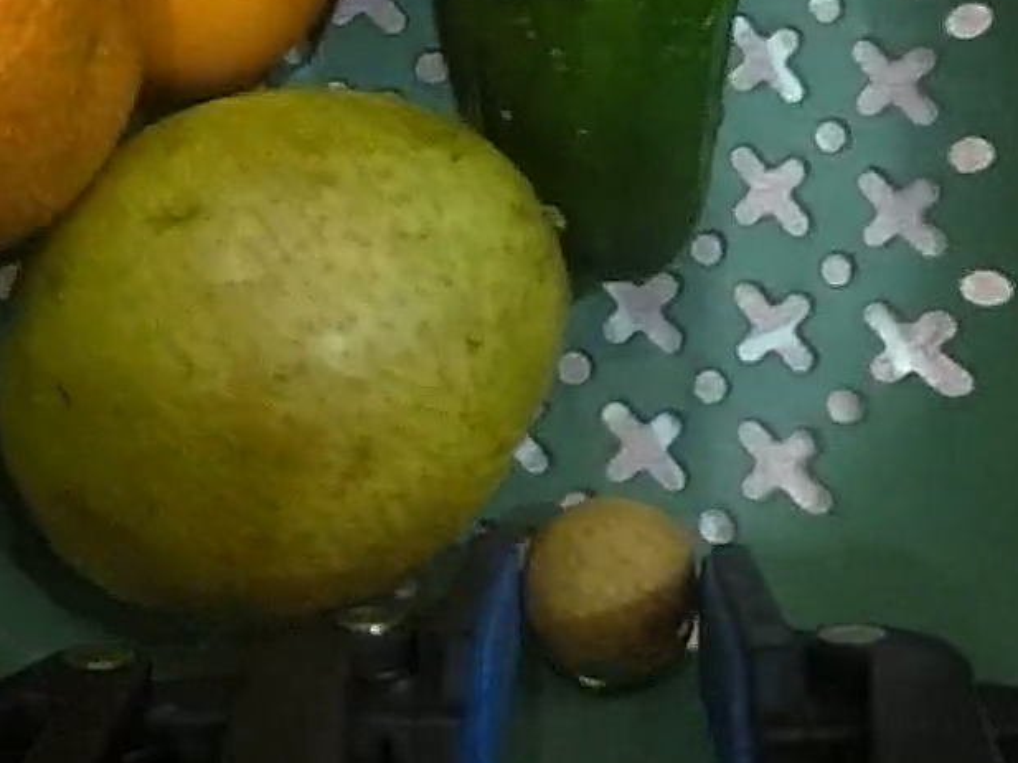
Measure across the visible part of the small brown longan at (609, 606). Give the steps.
Real span ~ 2.2 cm
Endpoints: (608, 691), (612, 496)
Apparent span = sqrt((612 - 608)**2 + (691 - 496)**2) = 195 px
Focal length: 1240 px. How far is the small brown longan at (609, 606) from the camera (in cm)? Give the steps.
Distance = focal length * real span / apparent span = 1240 * 2.2 / 195 = 14.0 cm
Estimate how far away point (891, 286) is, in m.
0.17
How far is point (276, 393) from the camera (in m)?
0.11
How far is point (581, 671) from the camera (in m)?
0.14
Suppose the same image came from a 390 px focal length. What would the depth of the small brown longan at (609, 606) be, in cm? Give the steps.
Distance = focal length * real span / apparent span = 390 * 2.2 / 195 = 4.4 cm
